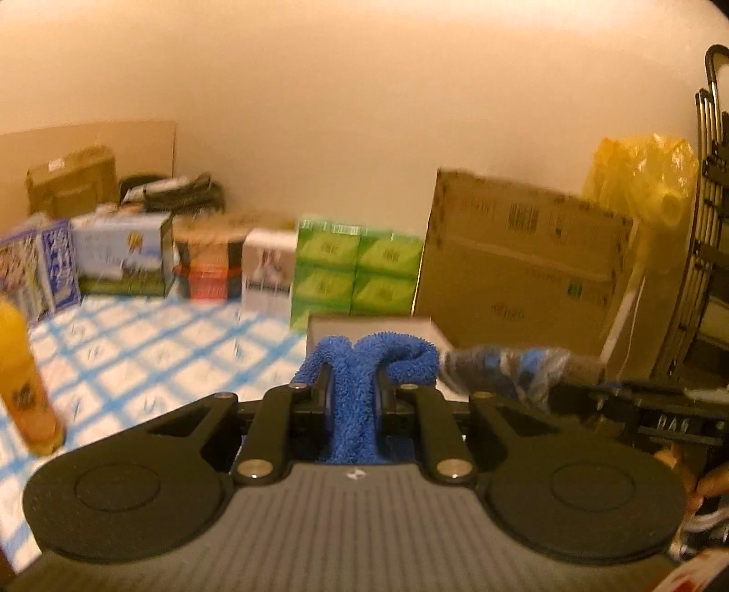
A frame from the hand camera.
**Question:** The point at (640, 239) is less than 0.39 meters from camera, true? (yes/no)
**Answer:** No.

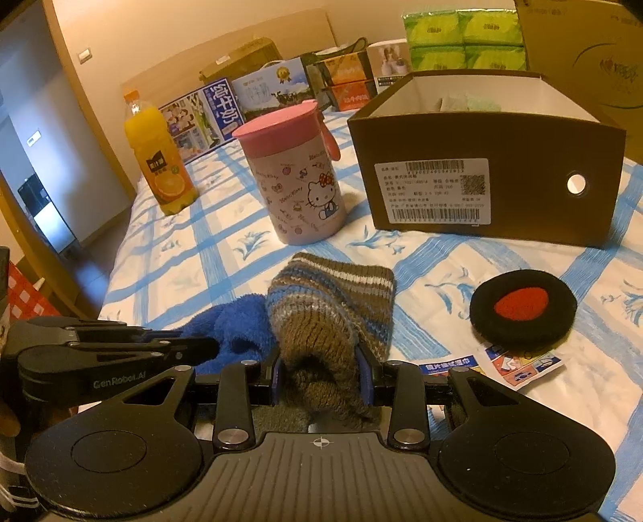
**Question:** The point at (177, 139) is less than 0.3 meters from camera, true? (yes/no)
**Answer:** No.

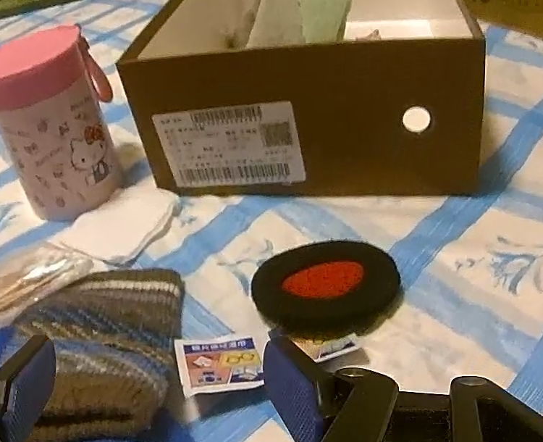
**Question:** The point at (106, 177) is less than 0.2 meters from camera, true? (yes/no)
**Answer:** No.

